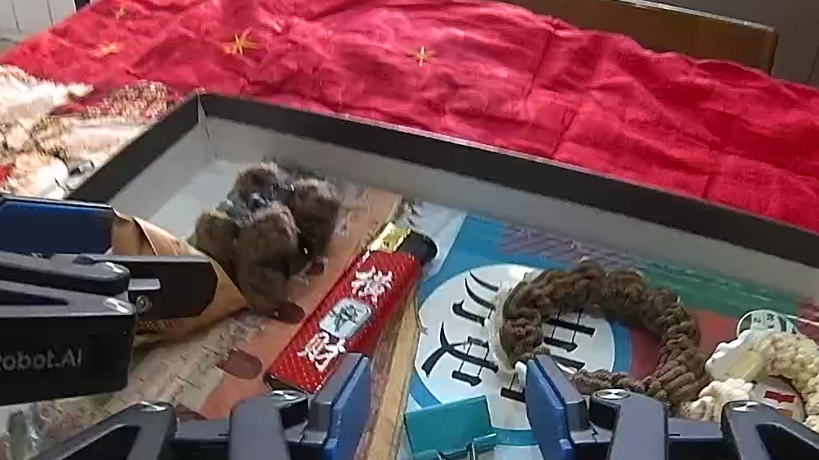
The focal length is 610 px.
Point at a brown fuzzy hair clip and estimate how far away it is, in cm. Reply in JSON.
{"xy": [275, 224], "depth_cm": 20.7}
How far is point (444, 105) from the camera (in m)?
0.346
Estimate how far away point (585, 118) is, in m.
0.336
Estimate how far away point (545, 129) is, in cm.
32.4
